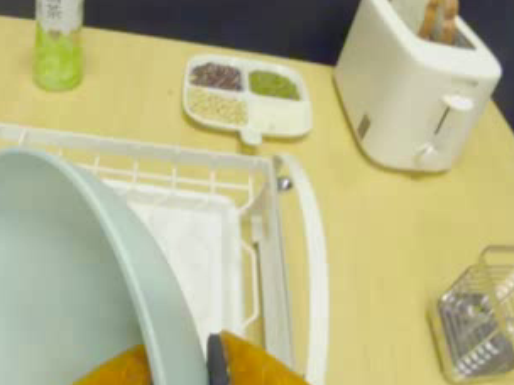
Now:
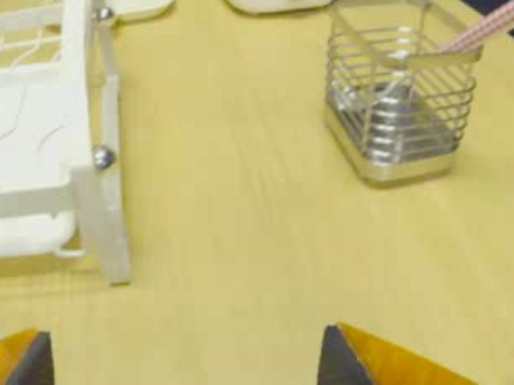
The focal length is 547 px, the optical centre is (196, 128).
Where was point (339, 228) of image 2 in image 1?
out of view
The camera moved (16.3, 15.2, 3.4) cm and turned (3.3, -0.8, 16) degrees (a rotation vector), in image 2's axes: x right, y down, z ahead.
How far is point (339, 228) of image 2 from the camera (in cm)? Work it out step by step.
Same point in image 1: out of view, so can't triangulate
Depth by eye ≈ 29.1 cm
